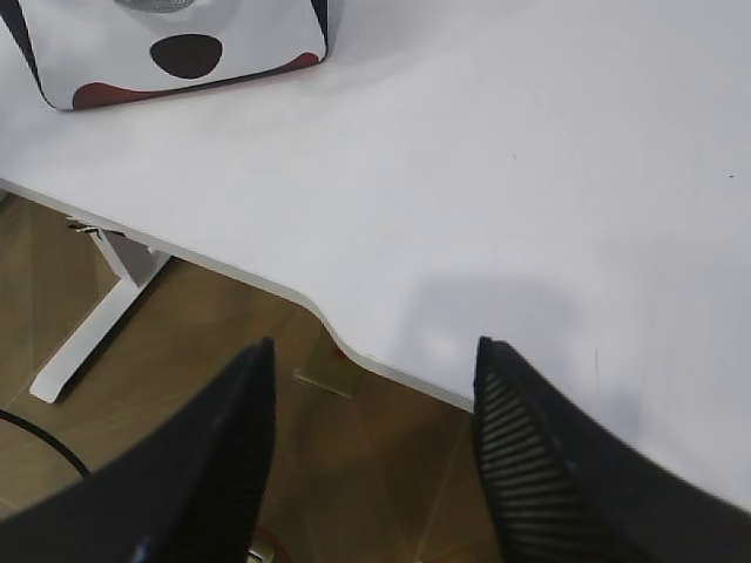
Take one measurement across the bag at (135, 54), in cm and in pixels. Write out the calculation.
True size ≈ 23.5 cm
Opposite edges: (24, 54), (325, 54)
Size in the image = 325 - 24 = 301 px
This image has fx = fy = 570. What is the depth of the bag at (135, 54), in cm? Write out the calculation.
Depth = focal length · true size / size in the image = 570 · 23.5 / 301 = 44.5 cm
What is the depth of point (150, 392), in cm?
117.4
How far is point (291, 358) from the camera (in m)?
1.222
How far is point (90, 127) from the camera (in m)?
0.462
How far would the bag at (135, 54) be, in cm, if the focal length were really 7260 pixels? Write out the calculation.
Depth = focal length · true size / size in the image = 7260 · 23.5 / 301 = 566.8 cm
